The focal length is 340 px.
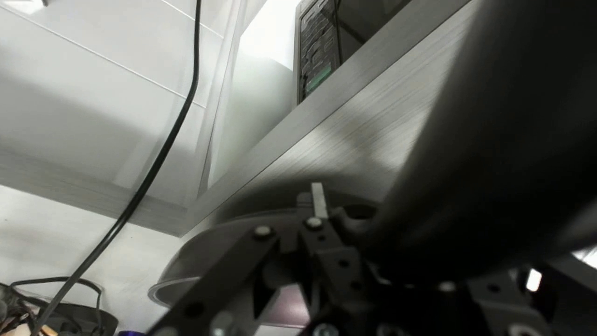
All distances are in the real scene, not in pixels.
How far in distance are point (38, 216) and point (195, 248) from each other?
0.824 ft

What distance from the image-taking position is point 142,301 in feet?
2.02

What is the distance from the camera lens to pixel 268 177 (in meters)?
0.29

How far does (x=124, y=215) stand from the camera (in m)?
0.36

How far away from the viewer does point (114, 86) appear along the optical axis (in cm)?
47.1

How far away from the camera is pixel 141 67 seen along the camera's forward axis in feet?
1.69

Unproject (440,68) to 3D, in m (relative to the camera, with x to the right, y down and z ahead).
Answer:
(0.082, -0.057, 0.197)

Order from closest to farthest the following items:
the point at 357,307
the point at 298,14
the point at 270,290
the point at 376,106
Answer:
the point at 357,307, the point at 270,290, the point at 376,106, the point at 298,14

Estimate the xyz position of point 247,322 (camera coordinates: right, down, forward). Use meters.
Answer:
(-0.014, 0.043, 0.095)

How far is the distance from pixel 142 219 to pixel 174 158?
124 millimetres

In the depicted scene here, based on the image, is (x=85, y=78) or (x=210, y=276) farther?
(x=85, y=78)

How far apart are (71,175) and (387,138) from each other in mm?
316

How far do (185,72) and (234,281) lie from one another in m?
0.54

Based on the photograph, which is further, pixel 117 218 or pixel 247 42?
pixel 247 42

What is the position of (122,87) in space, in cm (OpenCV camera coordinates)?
(-24.5, -11.2, 47.8)

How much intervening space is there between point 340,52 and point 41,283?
1.851ft

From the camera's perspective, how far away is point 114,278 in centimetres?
51.2

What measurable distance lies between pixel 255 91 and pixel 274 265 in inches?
21.85

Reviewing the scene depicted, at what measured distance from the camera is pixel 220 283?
9.4 centimetres

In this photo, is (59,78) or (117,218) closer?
(117,218)

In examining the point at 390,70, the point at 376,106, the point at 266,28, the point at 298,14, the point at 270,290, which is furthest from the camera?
the point at 266,28

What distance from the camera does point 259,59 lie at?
0.69 meters

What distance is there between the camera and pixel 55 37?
449 mm
